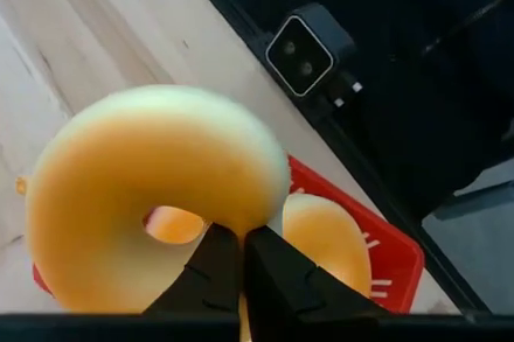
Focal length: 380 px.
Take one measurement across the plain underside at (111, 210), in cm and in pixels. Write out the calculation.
Physical span ≈ 7.4 cm
Opposite edges: (35, 264), (251, 113)
Span in the image = sqrt((251 - 35)^2 + (264 - 113)^2) = 264 px
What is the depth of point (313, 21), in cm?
23.8
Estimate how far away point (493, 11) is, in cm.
47.8
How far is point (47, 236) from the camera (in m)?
0.10
